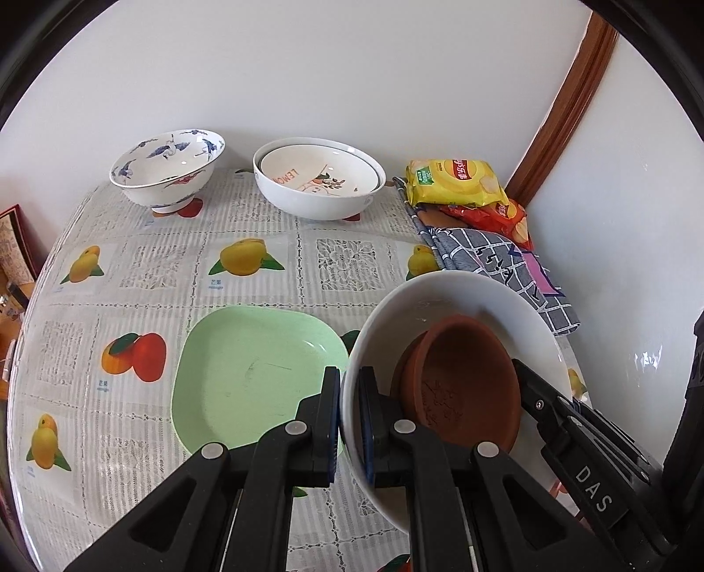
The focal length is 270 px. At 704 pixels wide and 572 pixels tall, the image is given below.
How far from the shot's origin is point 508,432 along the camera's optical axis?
10.6 cm

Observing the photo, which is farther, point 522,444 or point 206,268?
point 206,268

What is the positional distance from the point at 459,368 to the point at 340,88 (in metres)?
0.459

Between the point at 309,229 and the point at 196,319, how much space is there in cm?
18.5

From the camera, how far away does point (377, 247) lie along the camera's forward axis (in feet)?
1.211

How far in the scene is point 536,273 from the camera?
1.286 feet

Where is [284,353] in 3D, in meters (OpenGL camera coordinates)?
(-0.058, -0.043, -0.242)

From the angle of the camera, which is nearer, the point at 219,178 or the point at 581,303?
the point at 219,178

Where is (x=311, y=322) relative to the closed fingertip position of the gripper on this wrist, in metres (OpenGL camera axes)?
(-0.032, 0.021, -0.111)

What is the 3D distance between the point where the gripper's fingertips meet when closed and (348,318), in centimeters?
16.7

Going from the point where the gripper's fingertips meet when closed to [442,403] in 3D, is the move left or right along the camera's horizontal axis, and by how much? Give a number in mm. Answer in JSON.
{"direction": "right", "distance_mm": 47}

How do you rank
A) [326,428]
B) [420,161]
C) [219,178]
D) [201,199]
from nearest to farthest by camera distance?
[326,428] → [201,199] → [219,178] → [420,161]

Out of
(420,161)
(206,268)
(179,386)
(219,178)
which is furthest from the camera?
(420,161)

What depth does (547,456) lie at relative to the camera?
0.091 m

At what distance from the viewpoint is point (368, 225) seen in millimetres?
400

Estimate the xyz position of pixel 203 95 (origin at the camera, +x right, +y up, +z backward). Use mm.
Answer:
(-234, 342, -292)

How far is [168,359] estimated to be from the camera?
0.218 m

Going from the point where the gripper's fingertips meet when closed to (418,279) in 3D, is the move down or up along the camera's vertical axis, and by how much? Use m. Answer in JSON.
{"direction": "up", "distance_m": 0.046}

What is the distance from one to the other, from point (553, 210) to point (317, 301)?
0.615m

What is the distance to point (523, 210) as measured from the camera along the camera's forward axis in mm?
437

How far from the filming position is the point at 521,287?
37.5cm

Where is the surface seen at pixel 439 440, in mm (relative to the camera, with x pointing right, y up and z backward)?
(27, -40, -70)

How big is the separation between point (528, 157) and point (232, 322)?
0.727 meters

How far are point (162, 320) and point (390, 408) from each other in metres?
0.256

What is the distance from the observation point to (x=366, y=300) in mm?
315

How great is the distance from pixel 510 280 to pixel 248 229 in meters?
0.397
